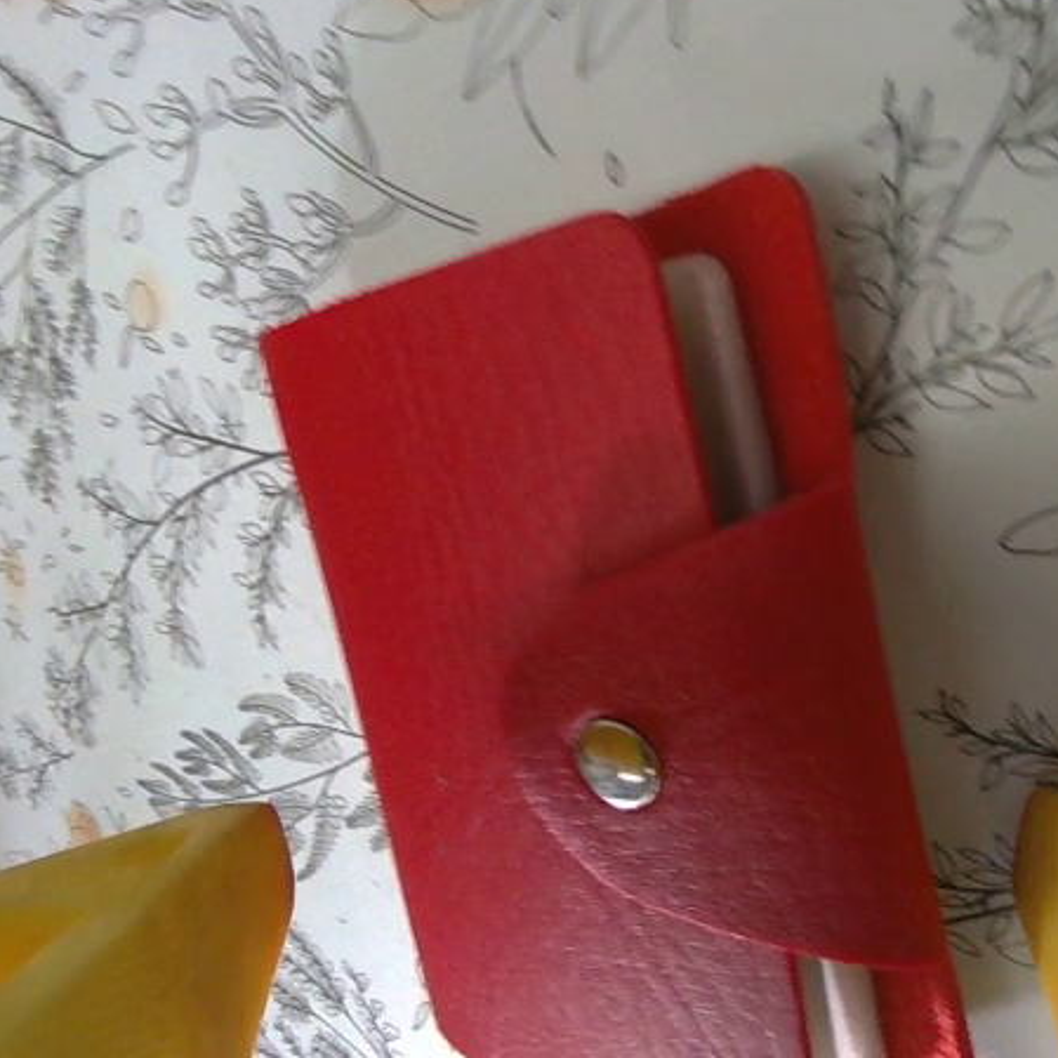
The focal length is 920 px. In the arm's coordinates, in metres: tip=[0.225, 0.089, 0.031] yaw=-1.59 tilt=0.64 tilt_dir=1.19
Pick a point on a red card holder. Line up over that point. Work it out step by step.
Red card holder: pixel (533, 573)
Spot straight below the gripper: (654, 842)
Offset right in the image: about -0.013 m
Offset up in the image: about 0.026 m
Image right, in the arm's axes = (cos(yaw), sin(yaw)) = (cos(-1.59), sin(-1.59)) = (-0.019, -1.000)
Image up, in the arm's axes = (-sin(yaw), cos(yaw)) = (1.000, -0.019)
Move = offset right * image right + offset up * image up = -0.013 * (-0.019, -1.000) + 0.026 * (1.000, -0.019) = (0.026, 0.013) m
Goal = tip + move = (0.225, 0.089) + (0.026, 0.013) = (0.251, 0.102) m
Distance to move = sqrt(0.026^2 + 0.013^2) = 0.029 m
Already lined up (within 0.02 m)? 0.029 >= 0.02, so no
